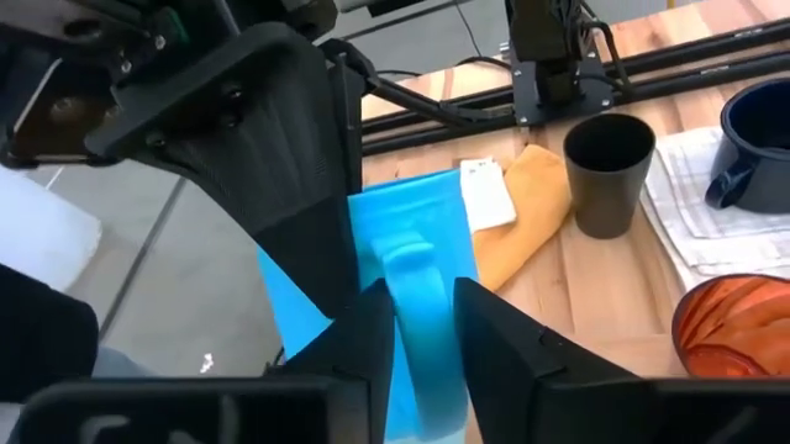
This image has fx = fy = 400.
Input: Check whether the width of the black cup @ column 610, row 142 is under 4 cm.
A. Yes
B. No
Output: B. No
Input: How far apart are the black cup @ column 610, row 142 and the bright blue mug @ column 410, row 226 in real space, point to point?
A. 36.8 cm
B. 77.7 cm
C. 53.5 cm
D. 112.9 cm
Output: A. 36.8 cm
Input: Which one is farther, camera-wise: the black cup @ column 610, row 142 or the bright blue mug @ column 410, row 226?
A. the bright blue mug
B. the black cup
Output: B. the black cup
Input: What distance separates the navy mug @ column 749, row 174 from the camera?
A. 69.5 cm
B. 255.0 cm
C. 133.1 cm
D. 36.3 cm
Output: D. 36.3 cm
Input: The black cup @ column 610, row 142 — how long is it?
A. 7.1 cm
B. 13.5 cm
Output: B. 13.5 cm
